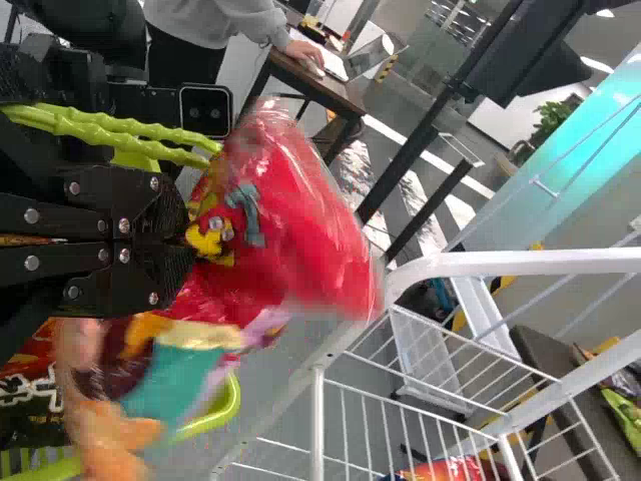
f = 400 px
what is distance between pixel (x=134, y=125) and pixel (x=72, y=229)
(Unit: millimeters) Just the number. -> 178
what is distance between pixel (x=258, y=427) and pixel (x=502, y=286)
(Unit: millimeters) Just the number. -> 1853
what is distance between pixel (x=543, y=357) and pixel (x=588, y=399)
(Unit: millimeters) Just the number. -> 146
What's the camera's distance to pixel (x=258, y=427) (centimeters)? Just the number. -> 45.2
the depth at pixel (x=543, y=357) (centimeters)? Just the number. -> 113.6
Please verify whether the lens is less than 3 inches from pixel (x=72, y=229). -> No
